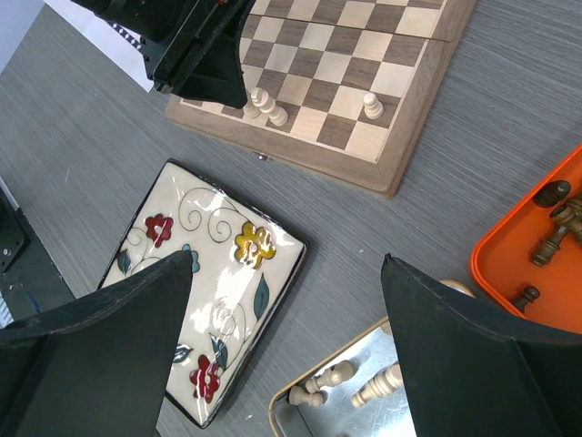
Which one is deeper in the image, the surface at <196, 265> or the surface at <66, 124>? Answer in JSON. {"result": "surface at <66, 124>"}
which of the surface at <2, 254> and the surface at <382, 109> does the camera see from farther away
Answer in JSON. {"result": "surface at <2, 254>"}
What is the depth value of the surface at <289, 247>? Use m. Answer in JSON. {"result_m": 0.337}
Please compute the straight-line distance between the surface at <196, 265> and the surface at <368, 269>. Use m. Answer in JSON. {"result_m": 0.184}
